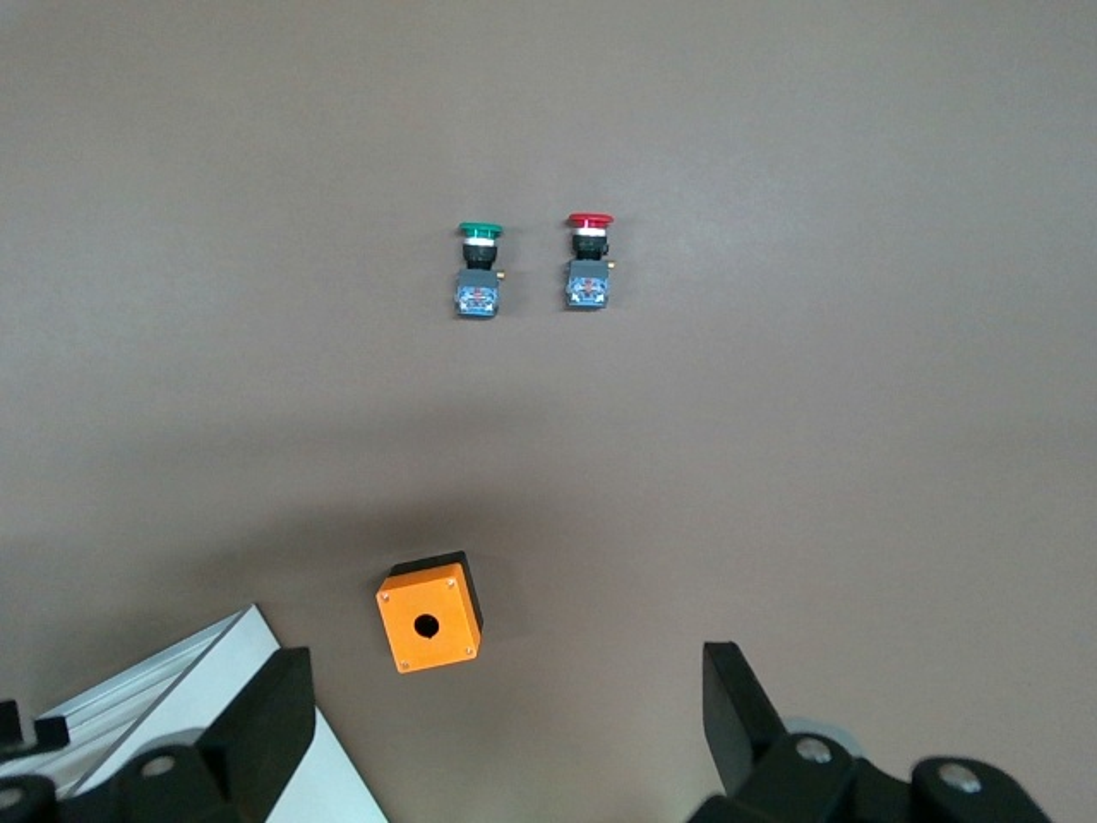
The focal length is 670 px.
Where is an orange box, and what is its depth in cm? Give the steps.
Position in the image: (429, 604)
Edge pixels: (383, 623), (477, 602)
Size in pixels = sqrt((477 - 383)^2 + (623 - 602)^2) = 96 px
Real size: about 8.3 cm
Distance from the camera = focal length * real size / size in pixels = 670 * 8.3 / 96 = 57.9 cm
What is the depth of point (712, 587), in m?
0.634
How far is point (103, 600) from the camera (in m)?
0.639
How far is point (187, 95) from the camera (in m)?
0.562
